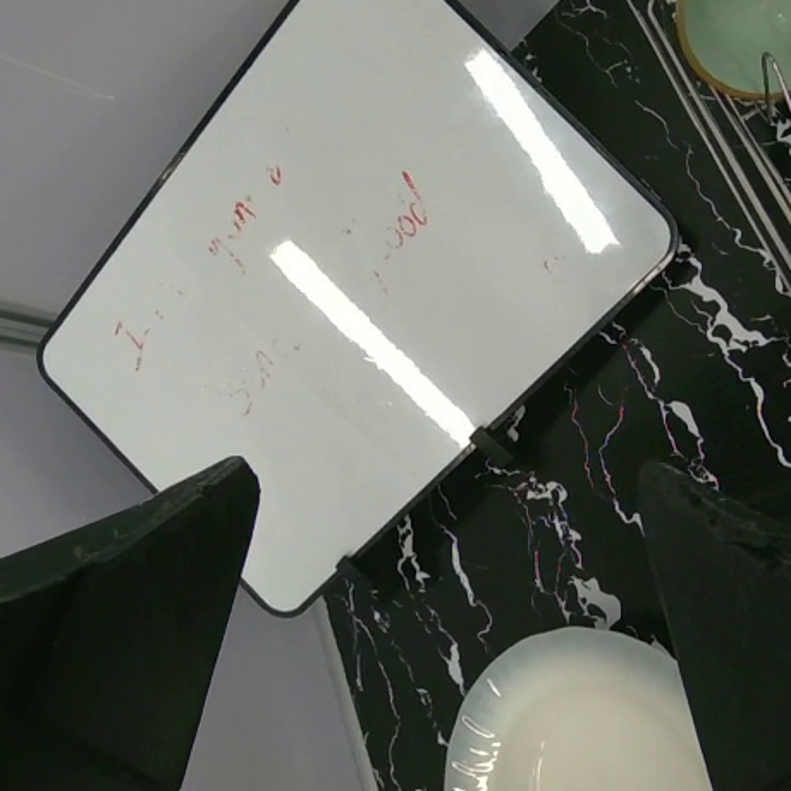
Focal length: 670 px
Prompt: As the picture shows it, must the whiteboard at x=380, y=239 be moved right or left so that it lines up with the unmoving gripper?
Response: Right.

Prompt: Is the white plate at x=580, y=709 positioned on the right or on the left of the mint green bowl at x=740, y=12, as seen in the image?
Response: Left.

Prompt: Which way, up or down in the image, would the white plate at x=580, y=709 have to slide to end up at the whiteboard at x=380, y=239?
Response: Up.

